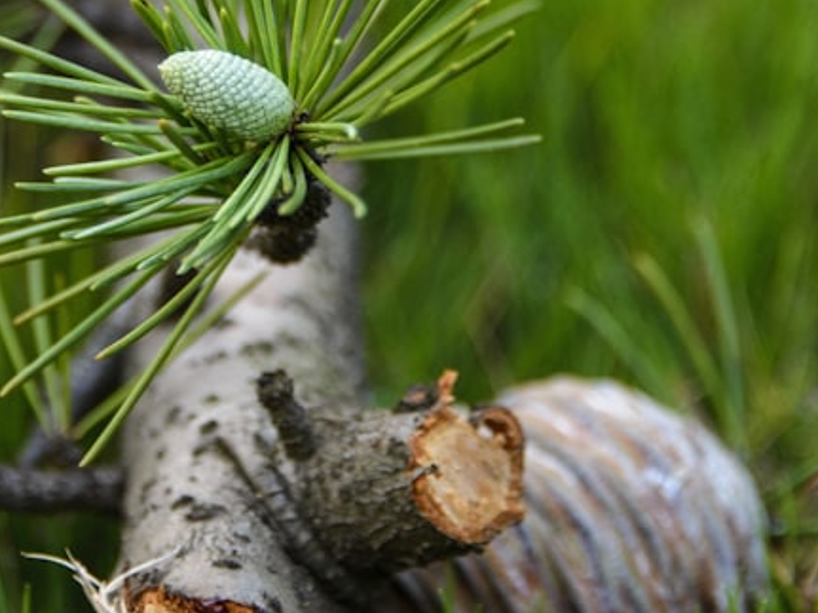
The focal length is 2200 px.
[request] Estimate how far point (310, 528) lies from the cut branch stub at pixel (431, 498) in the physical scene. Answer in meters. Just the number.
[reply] 0.017
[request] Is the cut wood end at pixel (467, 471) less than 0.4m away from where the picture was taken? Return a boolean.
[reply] True
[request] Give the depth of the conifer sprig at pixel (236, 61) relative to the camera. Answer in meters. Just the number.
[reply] 0.228
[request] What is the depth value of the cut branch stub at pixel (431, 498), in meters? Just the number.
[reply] 0.244
